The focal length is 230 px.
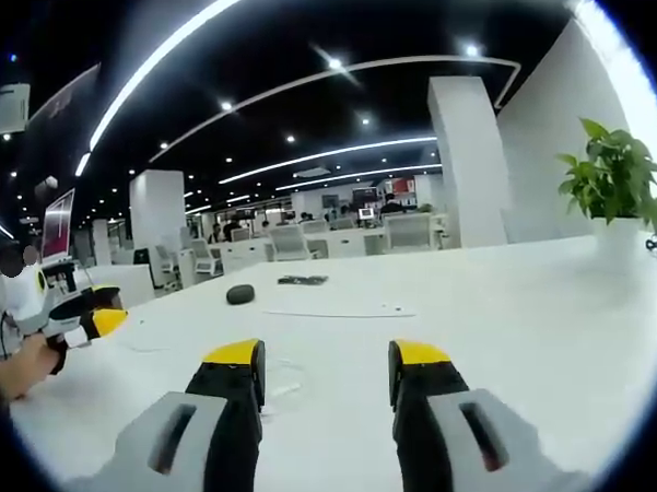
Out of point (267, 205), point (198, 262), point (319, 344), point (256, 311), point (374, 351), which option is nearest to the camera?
point (374, 351)

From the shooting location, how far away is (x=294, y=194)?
15.531 ft

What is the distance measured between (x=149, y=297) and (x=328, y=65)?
119.07 inches

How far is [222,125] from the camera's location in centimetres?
314.3

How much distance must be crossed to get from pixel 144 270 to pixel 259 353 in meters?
2.26

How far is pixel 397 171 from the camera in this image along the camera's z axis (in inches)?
168.79

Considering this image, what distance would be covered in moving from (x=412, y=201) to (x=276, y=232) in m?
2.91

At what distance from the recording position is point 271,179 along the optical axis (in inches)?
186.85

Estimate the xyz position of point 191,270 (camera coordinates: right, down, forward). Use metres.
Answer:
(-2.112, 0.383, 3.129)

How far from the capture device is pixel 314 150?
4374 mm

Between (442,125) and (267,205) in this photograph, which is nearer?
(442,125)

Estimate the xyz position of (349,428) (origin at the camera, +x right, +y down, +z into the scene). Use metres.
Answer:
(0.018, 0.151, 0.148)

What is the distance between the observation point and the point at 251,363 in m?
0.08

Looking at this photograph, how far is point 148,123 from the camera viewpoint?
228.6 cm

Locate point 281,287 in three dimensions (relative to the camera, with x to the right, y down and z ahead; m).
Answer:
(-0.134, 0.117, 0.644)

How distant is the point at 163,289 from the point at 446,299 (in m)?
4.40

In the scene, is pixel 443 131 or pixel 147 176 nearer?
pixel 443 131

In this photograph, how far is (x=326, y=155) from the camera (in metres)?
4.42

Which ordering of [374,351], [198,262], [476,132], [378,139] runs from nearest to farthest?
[374,351] < [476,132] < [198,262] < [378,139]

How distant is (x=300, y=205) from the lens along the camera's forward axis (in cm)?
476.4

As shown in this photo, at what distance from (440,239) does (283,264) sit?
6.397 ft

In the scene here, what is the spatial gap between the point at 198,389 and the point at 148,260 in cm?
454.7

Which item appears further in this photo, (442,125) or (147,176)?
(147,176)
